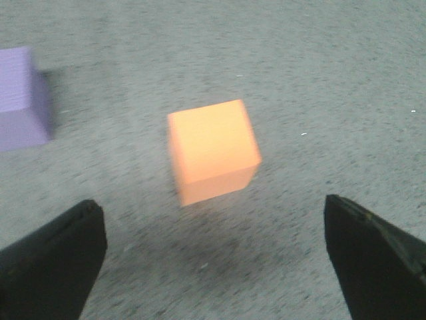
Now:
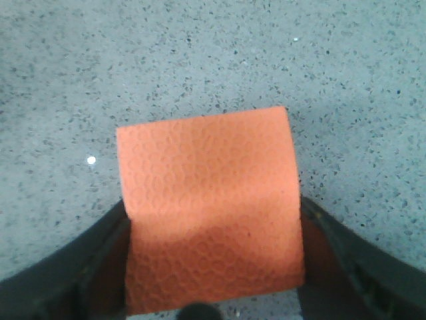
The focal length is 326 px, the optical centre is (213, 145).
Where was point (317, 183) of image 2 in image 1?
hidden
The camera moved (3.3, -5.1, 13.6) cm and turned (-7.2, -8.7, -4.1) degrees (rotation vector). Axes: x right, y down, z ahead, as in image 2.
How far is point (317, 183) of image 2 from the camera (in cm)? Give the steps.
Same point in image 1: hidden, so can't triangulate
Depth ≈ 17.2 cm
